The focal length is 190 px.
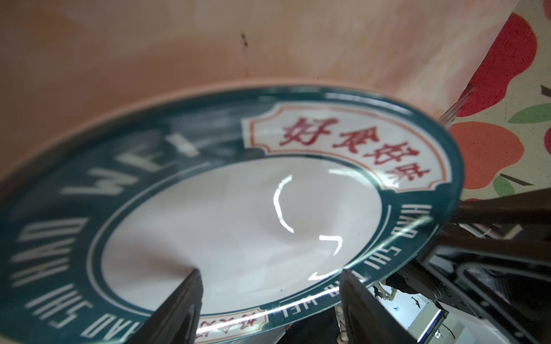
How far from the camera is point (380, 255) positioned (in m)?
0.123

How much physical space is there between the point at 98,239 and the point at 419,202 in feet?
0.452

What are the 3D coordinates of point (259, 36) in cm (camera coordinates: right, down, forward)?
(-0.4, -4.3, 6.7)

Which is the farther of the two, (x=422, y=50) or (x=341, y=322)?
(x=341, y=322)

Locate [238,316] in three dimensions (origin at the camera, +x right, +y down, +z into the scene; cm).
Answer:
(-2.3, 9.7, 13.5)

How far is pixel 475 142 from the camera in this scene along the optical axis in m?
0.418

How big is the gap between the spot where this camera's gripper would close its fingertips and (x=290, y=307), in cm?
7.7

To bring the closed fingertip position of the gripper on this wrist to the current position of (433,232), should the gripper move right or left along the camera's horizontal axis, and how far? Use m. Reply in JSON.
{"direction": "right", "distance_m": 0.090}

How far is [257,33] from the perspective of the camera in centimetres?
6.5

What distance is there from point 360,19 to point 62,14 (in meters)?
0.107

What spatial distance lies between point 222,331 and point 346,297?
0.324 feet

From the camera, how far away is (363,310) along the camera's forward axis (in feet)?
0.231

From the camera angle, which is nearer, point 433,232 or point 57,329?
point 57,329

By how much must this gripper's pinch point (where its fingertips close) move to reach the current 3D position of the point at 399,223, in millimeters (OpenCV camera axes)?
(71, -23, 11)

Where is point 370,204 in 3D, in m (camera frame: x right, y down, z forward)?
(0.049, 0.017, 0.095)

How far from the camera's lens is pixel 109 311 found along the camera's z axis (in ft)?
0.288

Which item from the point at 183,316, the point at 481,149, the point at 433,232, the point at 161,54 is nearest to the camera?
the point at 161,54

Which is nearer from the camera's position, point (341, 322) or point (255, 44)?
point (255, 44)

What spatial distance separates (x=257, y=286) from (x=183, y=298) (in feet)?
0.207

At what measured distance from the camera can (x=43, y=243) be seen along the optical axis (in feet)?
0.190

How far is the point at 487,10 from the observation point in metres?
0.189

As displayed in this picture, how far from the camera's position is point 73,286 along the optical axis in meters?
0.071

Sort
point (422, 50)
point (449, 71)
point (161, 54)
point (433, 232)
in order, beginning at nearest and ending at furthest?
point (161, 54) < point (433, 232) < point (422, 50) < point (449, 71)

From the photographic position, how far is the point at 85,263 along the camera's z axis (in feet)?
0.224

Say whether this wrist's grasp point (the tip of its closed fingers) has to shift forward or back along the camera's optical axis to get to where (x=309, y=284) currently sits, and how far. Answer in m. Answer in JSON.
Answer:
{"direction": "forward", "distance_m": 0.045}

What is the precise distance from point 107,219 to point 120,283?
0.121 ft

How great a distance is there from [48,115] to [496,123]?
596 mm
